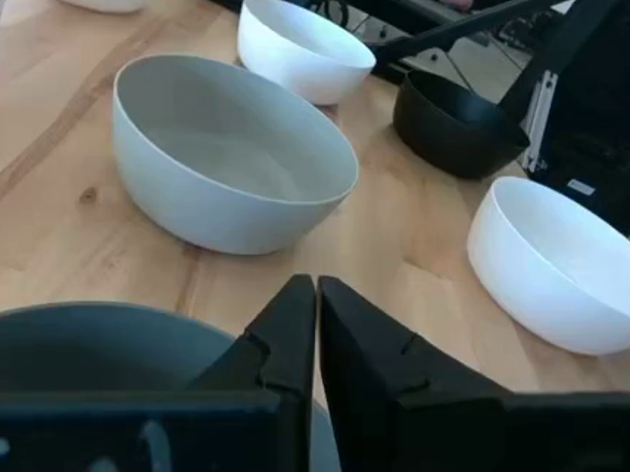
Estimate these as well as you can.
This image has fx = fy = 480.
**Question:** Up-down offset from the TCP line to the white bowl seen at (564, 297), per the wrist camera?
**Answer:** Down by 113 mm.

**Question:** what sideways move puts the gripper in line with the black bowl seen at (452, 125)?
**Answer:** Right by 170 mm.

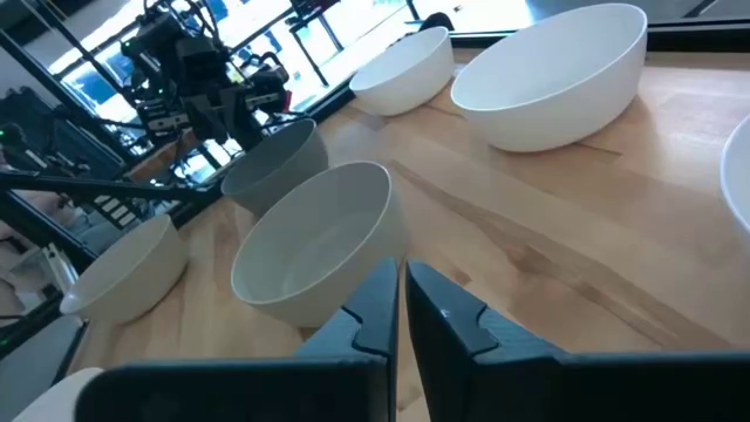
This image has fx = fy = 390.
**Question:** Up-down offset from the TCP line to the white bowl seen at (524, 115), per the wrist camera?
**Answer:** Up by 21 mm.

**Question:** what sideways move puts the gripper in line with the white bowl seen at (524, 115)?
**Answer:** Right by 102 mm.

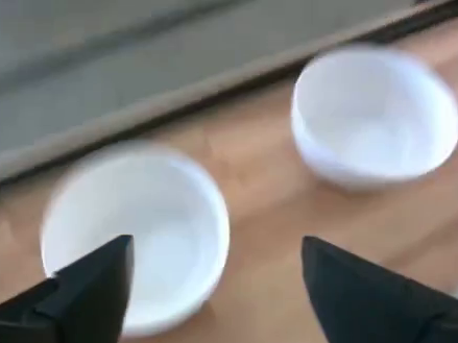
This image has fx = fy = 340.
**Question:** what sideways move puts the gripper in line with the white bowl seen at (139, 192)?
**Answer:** Left by 59 mm.

